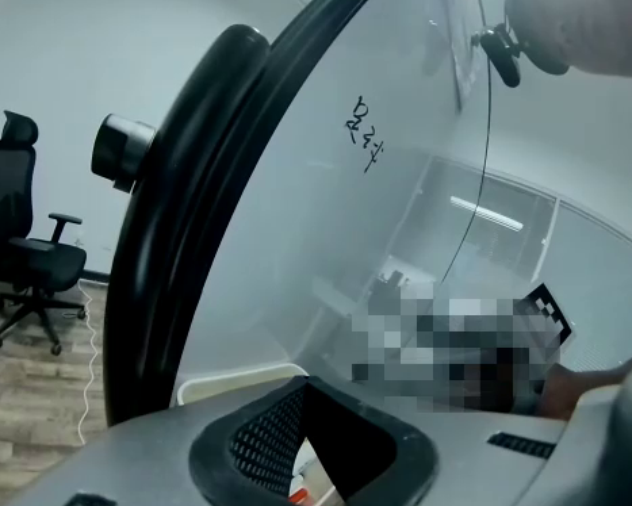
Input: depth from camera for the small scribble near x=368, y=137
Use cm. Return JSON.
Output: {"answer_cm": 13.2}
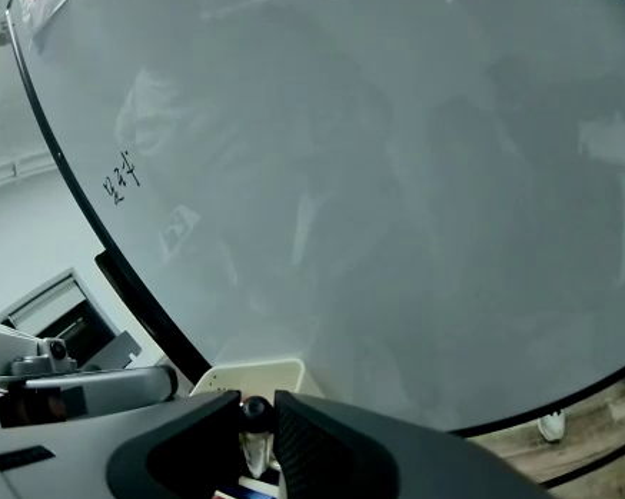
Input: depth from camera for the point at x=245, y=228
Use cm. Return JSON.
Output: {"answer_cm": 12.2}
